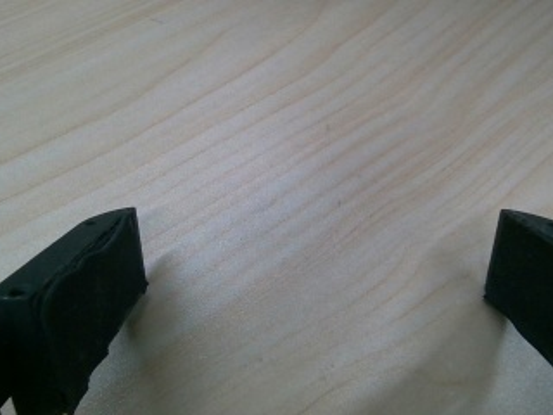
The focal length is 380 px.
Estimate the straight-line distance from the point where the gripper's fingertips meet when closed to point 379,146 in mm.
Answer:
34

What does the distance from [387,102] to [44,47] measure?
127 millimetres

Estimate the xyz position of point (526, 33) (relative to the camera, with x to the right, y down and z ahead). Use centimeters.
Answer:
(9.5, -6.6, 14.0)

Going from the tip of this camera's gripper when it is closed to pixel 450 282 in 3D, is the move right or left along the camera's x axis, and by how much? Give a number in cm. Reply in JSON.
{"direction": "right", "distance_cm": 3.4}

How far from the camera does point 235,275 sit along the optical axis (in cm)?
10.0

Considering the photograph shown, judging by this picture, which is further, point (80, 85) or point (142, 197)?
point (80, 85)

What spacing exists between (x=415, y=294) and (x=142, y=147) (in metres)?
0.091

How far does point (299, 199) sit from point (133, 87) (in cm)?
7.2

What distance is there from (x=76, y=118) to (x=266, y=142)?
6.4cm

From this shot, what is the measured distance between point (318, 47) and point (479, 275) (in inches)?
3.73

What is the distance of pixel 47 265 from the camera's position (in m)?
0.065

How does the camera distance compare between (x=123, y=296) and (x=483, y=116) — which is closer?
(x=123, y=296)

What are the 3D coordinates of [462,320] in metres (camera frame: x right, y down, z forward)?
(0.047, 0.028, 0.093)

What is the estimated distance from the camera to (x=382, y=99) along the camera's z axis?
12.6cm

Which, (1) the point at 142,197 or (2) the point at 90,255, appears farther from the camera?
(1) the point at 142,197

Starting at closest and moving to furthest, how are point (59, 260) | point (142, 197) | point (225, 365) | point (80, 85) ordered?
point (59, 260) < point (225, 365) < point (142, 197) < point (80, 85)

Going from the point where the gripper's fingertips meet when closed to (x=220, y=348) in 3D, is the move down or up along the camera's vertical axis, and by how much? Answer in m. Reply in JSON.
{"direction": "down", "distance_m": 0.027}

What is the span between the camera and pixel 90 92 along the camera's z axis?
5.10 inches

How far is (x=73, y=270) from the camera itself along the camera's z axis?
6.5 cm

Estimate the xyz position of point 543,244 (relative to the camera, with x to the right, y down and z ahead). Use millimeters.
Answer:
(50, 7, 69)

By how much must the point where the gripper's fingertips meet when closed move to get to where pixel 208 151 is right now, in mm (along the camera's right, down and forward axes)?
(-33, -25, 4)

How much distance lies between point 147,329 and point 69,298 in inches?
1.34

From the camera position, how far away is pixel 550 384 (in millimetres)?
86

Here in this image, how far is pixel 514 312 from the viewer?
0.265 ft

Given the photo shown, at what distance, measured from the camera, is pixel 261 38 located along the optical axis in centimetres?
14.0

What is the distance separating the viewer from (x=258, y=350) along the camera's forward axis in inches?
3.58

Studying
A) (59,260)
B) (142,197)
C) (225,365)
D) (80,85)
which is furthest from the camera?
(80,85)
